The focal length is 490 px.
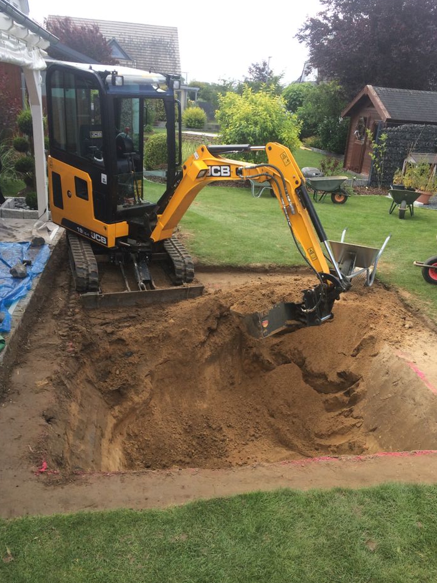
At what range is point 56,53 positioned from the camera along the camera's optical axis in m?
22.2

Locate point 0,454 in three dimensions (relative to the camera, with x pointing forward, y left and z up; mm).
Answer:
(4034, 1810, -1356)

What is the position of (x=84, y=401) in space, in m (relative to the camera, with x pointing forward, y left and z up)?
(5.34, 1.47, -1.21)

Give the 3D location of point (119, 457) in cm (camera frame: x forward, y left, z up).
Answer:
(510, 104, -174)

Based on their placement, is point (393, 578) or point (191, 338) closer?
point (393, 578)

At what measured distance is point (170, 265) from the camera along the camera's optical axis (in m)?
7.88

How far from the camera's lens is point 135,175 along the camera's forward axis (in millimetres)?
7444

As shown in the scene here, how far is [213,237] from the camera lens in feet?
32.5

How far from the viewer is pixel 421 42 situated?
2350cm

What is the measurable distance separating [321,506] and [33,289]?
4714 millimetres

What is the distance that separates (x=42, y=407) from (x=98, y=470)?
820 mm

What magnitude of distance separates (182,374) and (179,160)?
3.34 m

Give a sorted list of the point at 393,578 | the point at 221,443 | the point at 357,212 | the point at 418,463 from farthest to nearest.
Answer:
the point at 357,212
the point at 221,443
the point at 418,463
the point at 393,578

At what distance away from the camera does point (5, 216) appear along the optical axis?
990 cm

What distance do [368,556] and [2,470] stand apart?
2.83 m

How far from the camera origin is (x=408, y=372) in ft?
18.5

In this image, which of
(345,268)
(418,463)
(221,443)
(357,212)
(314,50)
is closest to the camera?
(418,463)

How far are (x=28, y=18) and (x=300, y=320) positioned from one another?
5.86m

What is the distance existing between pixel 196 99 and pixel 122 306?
3815 centimetres

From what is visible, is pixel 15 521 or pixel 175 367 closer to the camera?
pixel 15 521

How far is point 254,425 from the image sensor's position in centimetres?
594

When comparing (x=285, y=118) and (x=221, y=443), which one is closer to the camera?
(x=221, y=443)

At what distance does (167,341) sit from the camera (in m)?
6.40
